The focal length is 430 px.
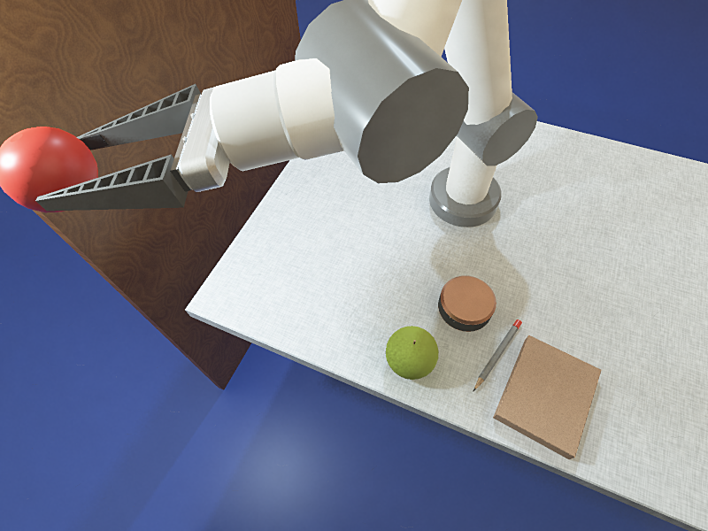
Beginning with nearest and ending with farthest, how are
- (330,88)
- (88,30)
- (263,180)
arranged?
(330,88) → (88,30) → (263,180)

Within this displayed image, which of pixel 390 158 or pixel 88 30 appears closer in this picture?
pixel 390 158

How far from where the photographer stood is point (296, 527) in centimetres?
107.9

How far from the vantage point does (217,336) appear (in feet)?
3.661

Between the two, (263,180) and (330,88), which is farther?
(263,180)

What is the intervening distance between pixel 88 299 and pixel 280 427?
79.6 cm

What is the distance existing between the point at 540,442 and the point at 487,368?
11.5cm

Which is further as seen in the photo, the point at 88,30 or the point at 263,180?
the point at 263,180

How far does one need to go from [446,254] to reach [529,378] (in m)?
0.242

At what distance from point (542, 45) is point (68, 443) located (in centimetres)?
251.2

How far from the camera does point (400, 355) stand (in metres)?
0.587

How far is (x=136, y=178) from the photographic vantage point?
0.329 metres

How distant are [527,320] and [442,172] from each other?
1.010ft

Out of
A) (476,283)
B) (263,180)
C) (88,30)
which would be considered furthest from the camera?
(263,180)

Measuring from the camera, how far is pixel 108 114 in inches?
23.61

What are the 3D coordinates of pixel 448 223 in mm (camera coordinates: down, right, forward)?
(-76, 171, 780)

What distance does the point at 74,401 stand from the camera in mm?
1260

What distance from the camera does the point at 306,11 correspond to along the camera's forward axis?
91.90 inches

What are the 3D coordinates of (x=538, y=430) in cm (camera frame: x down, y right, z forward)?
(21.9, 24.5, 57.1)

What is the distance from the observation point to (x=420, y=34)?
310mm

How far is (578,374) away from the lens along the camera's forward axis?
609mm

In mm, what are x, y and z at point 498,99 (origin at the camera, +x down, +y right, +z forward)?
(-216, 188, 559)

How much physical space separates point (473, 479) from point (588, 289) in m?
0.675
